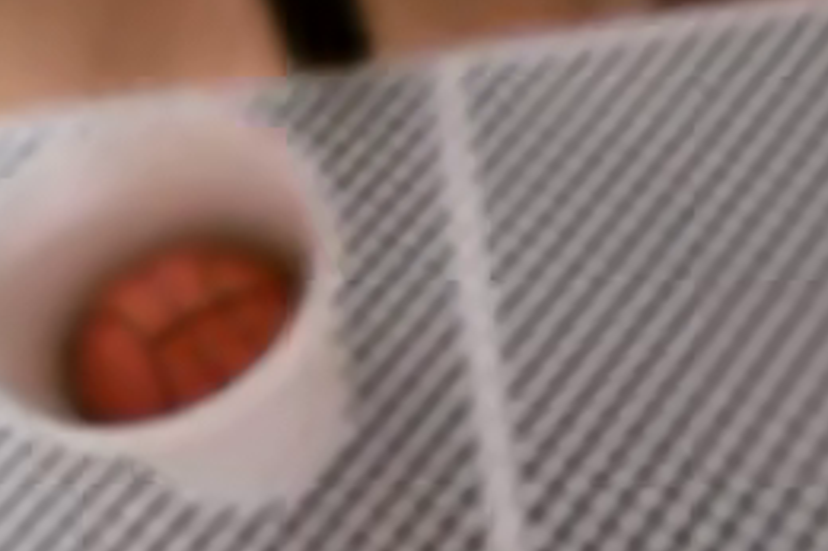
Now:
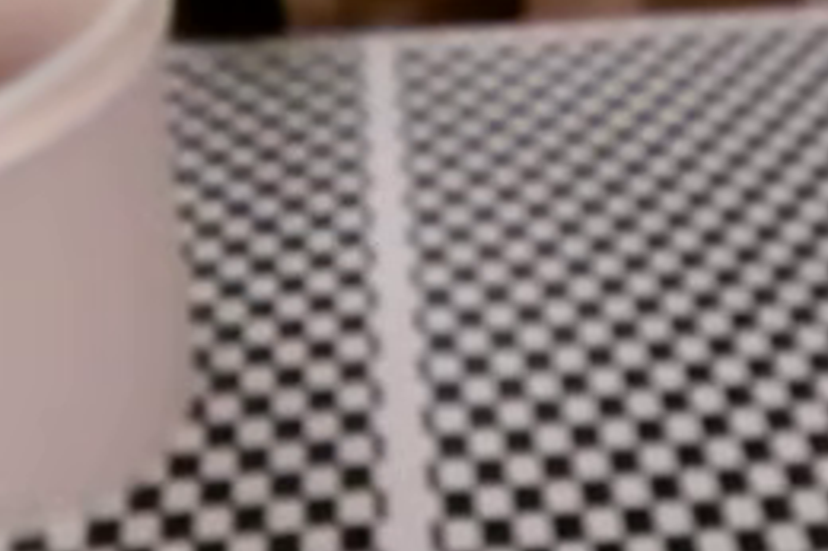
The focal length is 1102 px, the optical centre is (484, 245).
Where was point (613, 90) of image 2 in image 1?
[624, 111]
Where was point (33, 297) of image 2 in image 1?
[262, 414]
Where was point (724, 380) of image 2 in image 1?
[700, 363]
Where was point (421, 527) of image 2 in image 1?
[500, 482]
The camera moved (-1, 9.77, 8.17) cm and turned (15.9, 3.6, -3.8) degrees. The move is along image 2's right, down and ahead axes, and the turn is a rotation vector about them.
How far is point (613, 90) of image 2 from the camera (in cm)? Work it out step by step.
Match in image 1: (624, 111)
Lens distortion: small
Corrected for the turn = (624, 111) rotated by (-15.9, -3.6, 3.8) degrees = (553, 426)
Disparity in y = 426 - 90 = 336 px
Pixels from centre = 426 - 245 = 181 px
Depth = (focal length × move down - pixels from centre × move ahead) / disparity = (1102 × 9.77 - 181 × 8.17) / 336 = (10766.54 - 1478.77) / 336 = 9287.77 / 336 = 27.6 cm
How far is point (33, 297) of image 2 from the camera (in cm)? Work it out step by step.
Match in image 1: (262, 414)
Lens distortion: small
Corrected for the turn = (262, 414) rotated by (-15.9, -3.6, 3.8) degrees = (143, 736)
Disparity in y = 736 - 297 = 439 px
Pixels from centre = 736 - 245 = 491 px
Depth = (focal length × move down - pixels from centre × move ahead) / disparity = (1102 × 9.77 - 491 × 8.17) / 439 = (10766.54 - 4011.47) / 439 = 6755.07 / 439 = 15.4 cm
